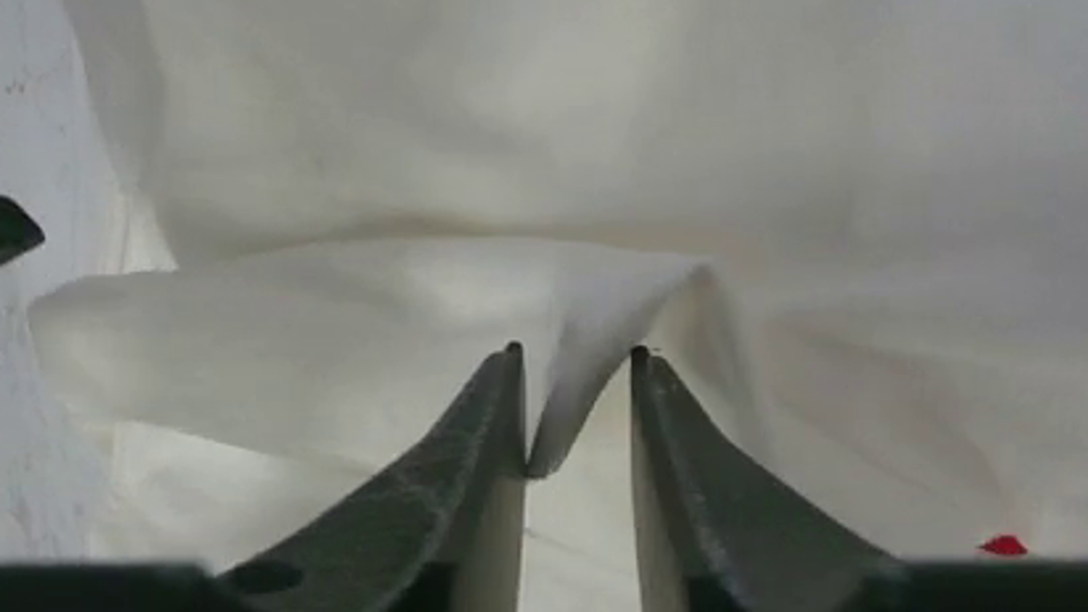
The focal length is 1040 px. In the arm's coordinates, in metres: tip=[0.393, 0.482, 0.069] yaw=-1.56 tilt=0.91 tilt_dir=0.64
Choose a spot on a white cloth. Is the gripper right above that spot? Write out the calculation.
White cloth: at (967, 80)
Spot straight below the gripper: (727, 316)
Error right in the image: about 0.039 m
Error up in the image: about 0.043 m
Image right, in the arm's axes = (cos(yaw), sin(yaw)) = (cos(-1.56), sin(-1.56)) = (0.011, -1.000)
Image up, in the arm's axes = (-sin(yaw), cos(yaw)) = (1.000, 0.011)
Move = error right * image right + error up * image up = 0.039 * (0.011, -1.000) + 0.043 * (1.000, 0.011) = (0.043, -0.039) m
Goal = tip + move = (0.393, 0.482) + (0.043, -0.039) = (0.436, 0.443) m
Length of the move = sqrt(0.043^2 + (-0.039)^2) = 0.058 m
Lined up (within 0.02 m)? 0.058 >= 0.02, so no
